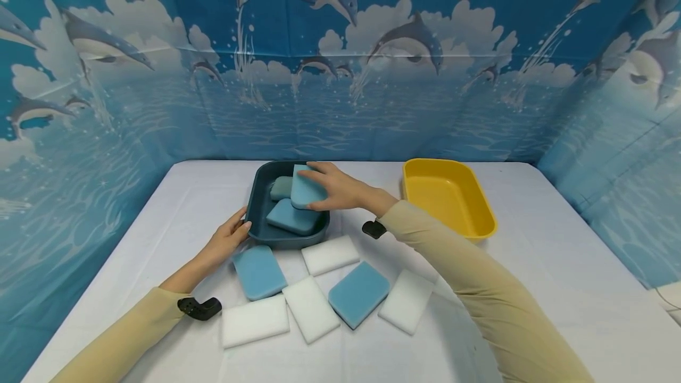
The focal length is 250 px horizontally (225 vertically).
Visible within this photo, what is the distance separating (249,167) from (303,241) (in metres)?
0.330

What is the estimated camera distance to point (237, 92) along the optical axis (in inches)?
21.12

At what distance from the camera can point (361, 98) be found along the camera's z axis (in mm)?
555

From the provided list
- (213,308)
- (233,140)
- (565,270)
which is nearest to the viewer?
(213,308)

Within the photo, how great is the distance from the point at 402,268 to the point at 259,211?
1.075 ft

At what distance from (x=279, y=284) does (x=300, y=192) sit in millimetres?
183

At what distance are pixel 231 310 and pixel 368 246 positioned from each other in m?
0.276

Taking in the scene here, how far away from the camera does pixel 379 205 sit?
1.298 feet

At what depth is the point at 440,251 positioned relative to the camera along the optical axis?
0.335 meters

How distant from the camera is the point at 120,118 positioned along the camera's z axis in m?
0.500

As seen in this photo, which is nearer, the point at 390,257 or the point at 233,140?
the point at 390,257

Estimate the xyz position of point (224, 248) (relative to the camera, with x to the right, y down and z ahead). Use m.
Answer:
(-0.179, 0.107, 0.423)

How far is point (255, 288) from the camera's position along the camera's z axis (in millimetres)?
430

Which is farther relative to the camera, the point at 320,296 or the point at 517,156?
the point at 517,156

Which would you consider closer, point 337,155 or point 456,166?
point 456,166

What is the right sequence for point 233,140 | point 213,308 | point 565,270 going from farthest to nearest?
point 233,140
point 565,270
point 213,308

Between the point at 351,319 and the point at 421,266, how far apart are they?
0.171m

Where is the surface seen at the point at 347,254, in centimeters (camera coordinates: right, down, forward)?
(3.1, 13.5, 48.8)

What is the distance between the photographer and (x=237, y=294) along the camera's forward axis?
1.431ft

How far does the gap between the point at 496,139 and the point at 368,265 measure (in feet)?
1.649

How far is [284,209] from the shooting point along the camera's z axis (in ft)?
1.773

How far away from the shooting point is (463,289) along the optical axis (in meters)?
0.312

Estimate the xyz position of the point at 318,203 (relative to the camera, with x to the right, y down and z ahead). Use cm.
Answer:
(-2.2, 2.4, 44.5)
